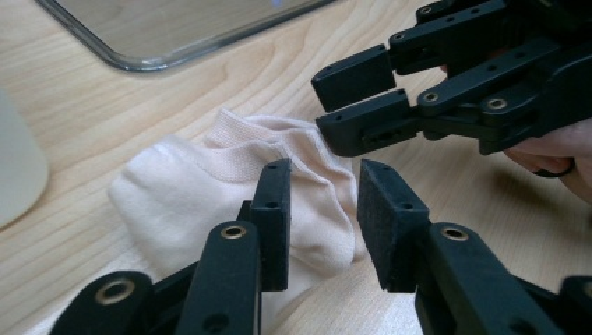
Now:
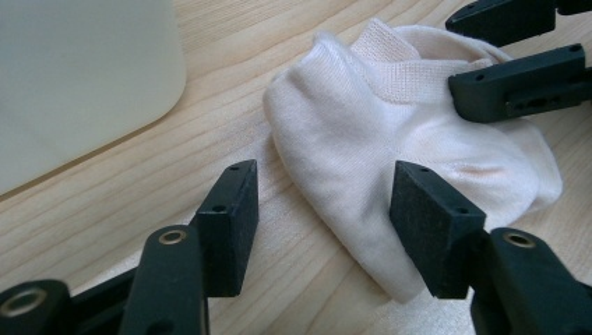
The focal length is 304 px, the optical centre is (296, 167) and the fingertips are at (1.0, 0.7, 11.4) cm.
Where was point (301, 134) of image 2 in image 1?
[143, 219]
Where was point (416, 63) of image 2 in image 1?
[253, 147]
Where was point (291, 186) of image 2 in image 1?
[152, 264]
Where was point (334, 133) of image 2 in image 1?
[175, 212]
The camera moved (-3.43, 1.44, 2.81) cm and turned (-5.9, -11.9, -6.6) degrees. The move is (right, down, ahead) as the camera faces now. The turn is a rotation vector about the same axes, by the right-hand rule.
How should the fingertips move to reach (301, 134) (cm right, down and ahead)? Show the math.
Same point in image 1: (143, 219)
Lens distortion: small
Corrected for the turn = (143, 219) rotated by (5.9, 11.9, 6.6) degrees = (214, 172)
Shift in x = 214 - 301 = -87 px
Pixels from centre = 214 - 296 = -82 px
Depth = (focal length · move right - pixels from centre · move ahead) / shift = (304 · (-3.43) - (-82) · 2.81) / (-87) = (-1042.72 - (-230.42)) / (-87) = -812.3 / (-87) = 9.3 cm
Right of the camera = (x - centre x) · depth / focal length = (301 - 296) · 9.3 / 304 = 0.2 cm
Down from the camera = (y - centre y) · depth / focal length = (134 - 167) · 9.3 / 304 = -1.0 cm
From the fingertips = (right, down, depth) - fingertips = (0.2, -1.0, 9.3) - (1.0, 0.7, 11.4) = (-0.8, -1.7, -2.1) cm
Would the fingertips close on that exact spot? no
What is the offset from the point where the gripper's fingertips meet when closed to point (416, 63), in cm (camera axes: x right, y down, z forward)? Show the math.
Same point in image 1: (253, 147)
Lens distortion: small
Corrected for the turn = (253, 147) rotated by (5.9, 11.9, 6.6) degrees = (321, 114)
Shift in x = 321 - 416 = -95 px
Pixels from centre = 321 - 296 = 25 px
Depth = (focal length · move right - pixels from centre · move ahead) / shift = (304 · (-3.43) - 25 · 2.81) / (-95) = (-1042.72 - 70.25) / (-95) = -1112.97 / (-95) = 11.7 cm
Right of the camera = (x - centre x) · depth / focal length = (416 - 296) · 11.7 / 304 = 4.6 cm
Down from the camera = (y - centre y) · depth / focal length = (63 - 167) · 11.7 / 304 = -4.0 cm
From the fingertips = (right, down, depth) - fingertips = (4.6, -4.0, 11.7) - (1.0, 0.7, 11.4) = (3.6, -4.7, 0.3) cm
Would the fingertips close on that exact spot? no
